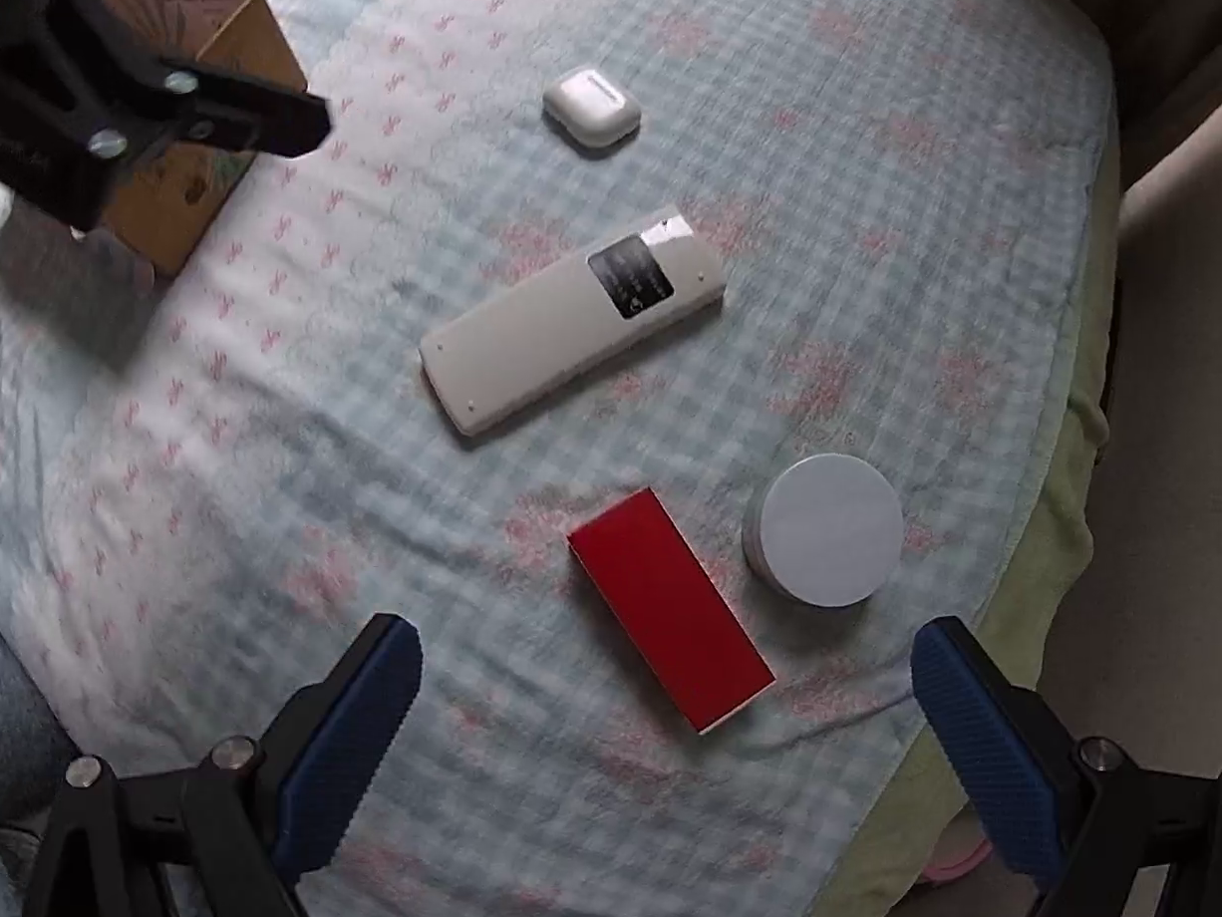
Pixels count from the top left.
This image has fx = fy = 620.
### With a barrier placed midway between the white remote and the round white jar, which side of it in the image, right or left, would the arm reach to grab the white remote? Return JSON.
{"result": "left"}

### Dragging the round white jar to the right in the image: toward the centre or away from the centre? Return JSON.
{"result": "away from the centre"}

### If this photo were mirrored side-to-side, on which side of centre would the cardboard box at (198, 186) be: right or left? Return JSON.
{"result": "right"}

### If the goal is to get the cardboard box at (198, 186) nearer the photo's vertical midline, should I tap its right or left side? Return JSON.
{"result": "left"}

